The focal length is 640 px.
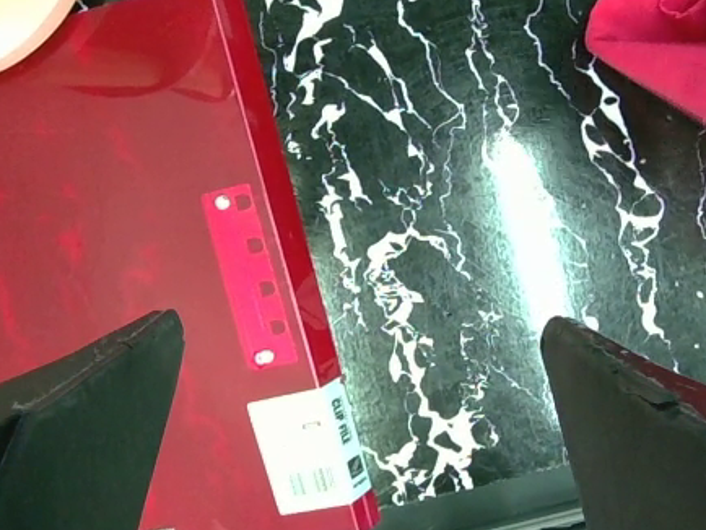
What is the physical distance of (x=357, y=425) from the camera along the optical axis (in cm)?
36.7

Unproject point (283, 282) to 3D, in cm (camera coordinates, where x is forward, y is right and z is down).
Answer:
(34.0, -3.7, 0.9)

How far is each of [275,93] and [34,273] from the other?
0.17 metres

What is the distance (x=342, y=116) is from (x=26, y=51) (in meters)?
0.16

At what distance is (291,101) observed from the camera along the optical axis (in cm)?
33.7

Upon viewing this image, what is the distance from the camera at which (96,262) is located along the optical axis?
347 millimetres

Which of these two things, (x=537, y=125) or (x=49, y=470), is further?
(x=537, y=125)

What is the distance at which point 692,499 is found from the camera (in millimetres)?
84

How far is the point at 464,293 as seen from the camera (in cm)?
35.3

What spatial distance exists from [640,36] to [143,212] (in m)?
0.27

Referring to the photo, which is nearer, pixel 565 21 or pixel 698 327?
pixel 565 21

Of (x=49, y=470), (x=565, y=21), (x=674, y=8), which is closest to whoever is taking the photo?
(x=49, y=470)

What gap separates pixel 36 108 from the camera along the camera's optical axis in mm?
335

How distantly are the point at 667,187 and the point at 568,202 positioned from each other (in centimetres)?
5.6

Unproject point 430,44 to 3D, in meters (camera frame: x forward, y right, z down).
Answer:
(0.331, 0.041, -0.116)

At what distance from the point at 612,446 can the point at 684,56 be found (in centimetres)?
24.4

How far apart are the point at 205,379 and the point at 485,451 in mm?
166

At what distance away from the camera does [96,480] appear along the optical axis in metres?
0.11

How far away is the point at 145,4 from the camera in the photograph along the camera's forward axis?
32.0 centimetres

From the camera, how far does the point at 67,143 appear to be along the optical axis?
33.7 centimetres

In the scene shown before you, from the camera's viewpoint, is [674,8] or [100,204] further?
[100,204]

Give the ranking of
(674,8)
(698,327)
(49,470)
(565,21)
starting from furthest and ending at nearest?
(698,327) → (565,21) → (674,8) → (49,470)

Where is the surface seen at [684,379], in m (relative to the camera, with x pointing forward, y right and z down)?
(0.103, 0.055, 0.019)
